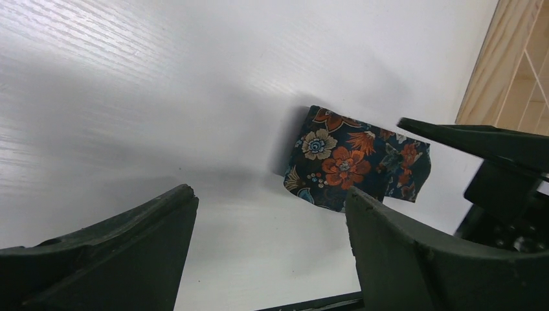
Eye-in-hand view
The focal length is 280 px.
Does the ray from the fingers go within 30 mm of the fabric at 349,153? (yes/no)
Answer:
no
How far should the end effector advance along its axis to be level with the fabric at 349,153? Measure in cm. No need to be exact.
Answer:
4 cm
